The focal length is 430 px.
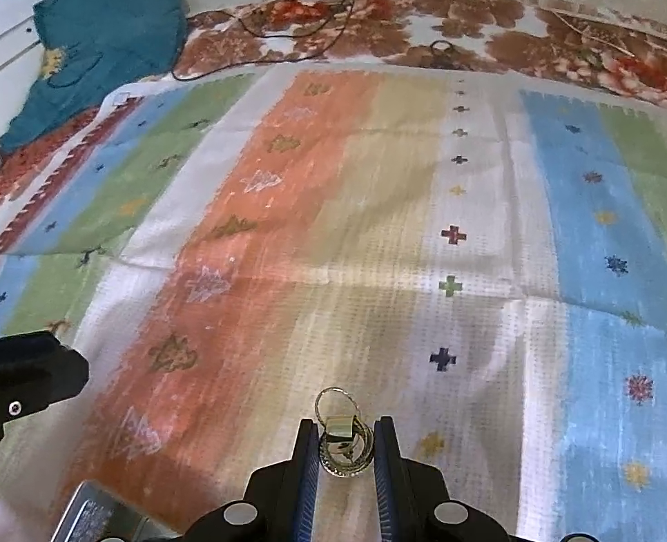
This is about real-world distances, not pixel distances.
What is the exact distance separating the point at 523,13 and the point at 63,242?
81.9 cm

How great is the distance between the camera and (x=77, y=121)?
2.227ft

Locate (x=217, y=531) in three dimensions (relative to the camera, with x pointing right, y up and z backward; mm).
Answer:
(-22, -48, -66)

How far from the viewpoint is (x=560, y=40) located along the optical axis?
0.590m

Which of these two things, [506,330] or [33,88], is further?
[33,88]

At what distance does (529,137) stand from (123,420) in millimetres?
474

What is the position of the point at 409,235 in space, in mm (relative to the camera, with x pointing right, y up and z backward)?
(60, 29, -333)

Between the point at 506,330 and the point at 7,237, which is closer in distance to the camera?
the point at 506,330

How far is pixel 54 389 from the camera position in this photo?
4.83 inches

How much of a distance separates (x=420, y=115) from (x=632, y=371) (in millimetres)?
359

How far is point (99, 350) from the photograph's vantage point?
300 mm

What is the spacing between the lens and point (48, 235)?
42.7 centimetres

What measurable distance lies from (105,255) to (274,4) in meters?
0.733

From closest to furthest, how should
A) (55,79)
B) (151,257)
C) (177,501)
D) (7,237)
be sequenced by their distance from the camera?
(177,501) → (151,257) → (7,237) → (55,79)

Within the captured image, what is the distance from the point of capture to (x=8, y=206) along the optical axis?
522mm

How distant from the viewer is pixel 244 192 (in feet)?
1.337

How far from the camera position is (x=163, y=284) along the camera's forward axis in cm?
34.1

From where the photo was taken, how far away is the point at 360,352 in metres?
0.271

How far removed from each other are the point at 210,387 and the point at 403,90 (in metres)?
0.441

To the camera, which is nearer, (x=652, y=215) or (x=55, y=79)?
(x=652, y=215)

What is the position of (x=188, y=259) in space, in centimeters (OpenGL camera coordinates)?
(-12.6, 1.3, -35.6)

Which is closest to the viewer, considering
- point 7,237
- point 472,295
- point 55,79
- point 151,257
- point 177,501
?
point 177,501

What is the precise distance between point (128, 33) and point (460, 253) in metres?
0.853
